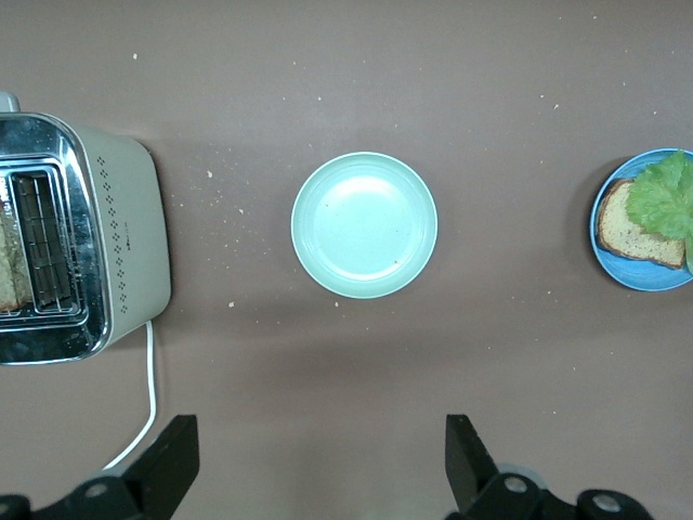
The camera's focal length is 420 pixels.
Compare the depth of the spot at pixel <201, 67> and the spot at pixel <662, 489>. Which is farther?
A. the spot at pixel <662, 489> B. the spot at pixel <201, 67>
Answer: A
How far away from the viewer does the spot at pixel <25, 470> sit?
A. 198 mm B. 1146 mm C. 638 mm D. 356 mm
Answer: C
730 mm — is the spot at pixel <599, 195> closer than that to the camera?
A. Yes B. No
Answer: A
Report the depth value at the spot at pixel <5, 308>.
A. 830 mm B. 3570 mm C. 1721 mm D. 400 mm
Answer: D
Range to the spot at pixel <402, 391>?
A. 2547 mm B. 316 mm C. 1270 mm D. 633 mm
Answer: D
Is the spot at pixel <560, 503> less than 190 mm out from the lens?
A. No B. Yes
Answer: B
